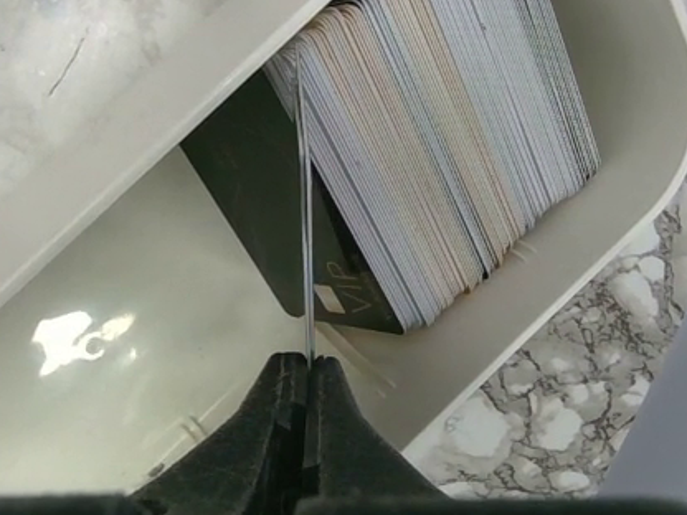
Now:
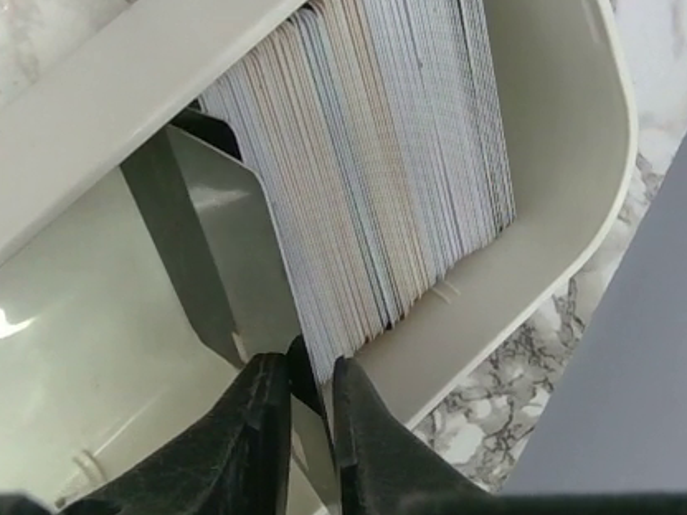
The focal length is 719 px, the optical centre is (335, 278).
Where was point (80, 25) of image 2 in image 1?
[195, 16]
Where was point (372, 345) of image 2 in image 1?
[469, 297]
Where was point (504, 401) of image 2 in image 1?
[602, 388]
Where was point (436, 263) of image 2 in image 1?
[524, 212]
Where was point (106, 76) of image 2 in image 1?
[219, 45]
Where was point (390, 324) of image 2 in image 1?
[486, 272]
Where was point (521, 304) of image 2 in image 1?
[604, 252]
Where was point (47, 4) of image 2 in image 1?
out of view
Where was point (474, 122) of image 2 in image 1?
[553, 82]
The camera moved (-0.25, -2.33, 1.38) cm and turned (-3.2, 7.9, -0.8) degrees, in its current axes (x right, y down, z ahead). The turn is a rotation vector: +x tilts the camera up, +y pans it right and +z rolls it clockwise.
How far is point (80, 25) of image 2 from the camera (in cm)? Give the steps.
Same point in image 1: (195, 16)
Lens distortion: small
Without the rotation = (195, 16) rotated by (3.2, -7.9, 0.8) degrees = (88, -44)
Shift in y = -44 − 25 = -69 px
Pixels from centre = -44 − 278 = -322 px
Depth = (focal length × move down − pixels from centre × move ahead) ÷ shift = (719 × (-2.33) − (-322) × 1.38) ÷ (-69) = (-1675.27 − (-444.36)) ÷ (-69) = -1230.91 ÷ (-69) = 17.8 cm
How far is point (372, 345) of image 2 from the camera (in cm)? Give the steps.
Same point in image 1: (469, 297)
Lens distortion: small
Without the rotation = (469, 297) rotated by (3.2, -7.9, 0.8) degrees = (368, 258)
Shift in y = 258 − 345 = -87 px
Pixels from centre = 258 − 278 = -20 px
Depth = (focal length × move down − pixels from centre × move ahead) ÷ shift = (719 × (-2.33) − (-20) × 1.38) ÷ (-87) = (-1675.27 − (-27.6)) ÷ (-87) = -1647.67 ÷ (-87) = 18.9 cm
